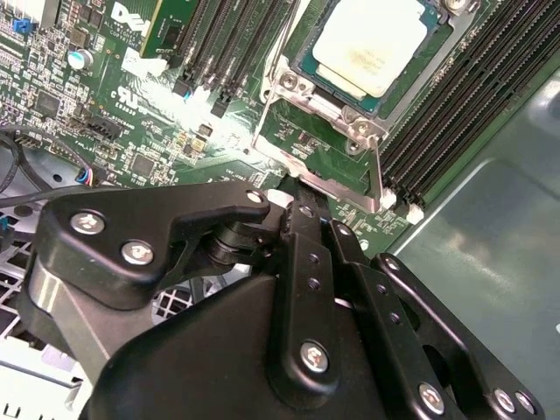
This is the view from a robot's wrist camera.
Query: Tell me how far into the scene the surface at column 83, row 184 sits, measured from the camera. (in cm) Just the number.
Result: 19.4
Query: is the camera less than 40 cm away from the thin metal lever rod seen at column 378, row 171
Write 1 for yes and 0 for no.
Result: 1
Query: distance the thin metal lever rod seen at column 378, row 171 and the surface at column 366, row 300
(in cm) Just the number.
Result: 11.0
